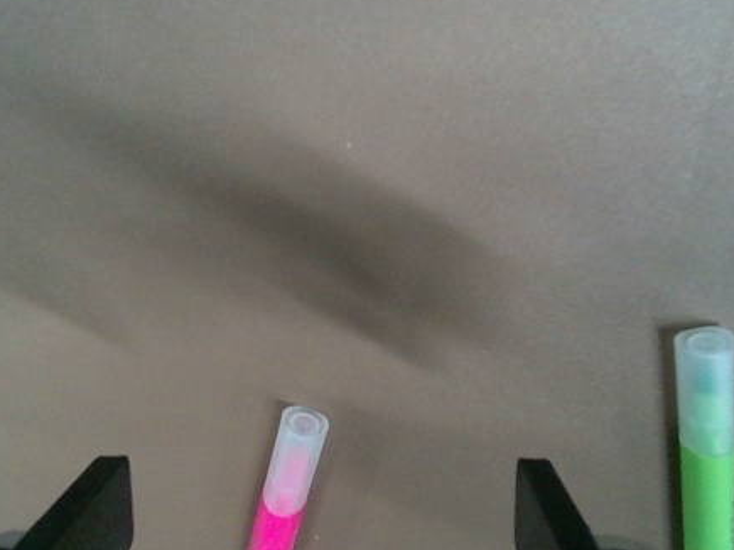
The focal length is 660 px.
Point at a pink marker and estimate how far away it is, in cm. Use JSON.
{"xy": [279, 539], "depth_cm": 23.0}
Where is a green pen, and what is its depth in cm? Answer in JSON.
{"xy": [707, 473], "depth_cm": 18.9}
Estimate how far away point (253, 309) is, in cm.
19.9
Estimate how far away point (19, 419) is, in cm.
23.2
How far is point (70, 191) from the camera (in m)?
0.191
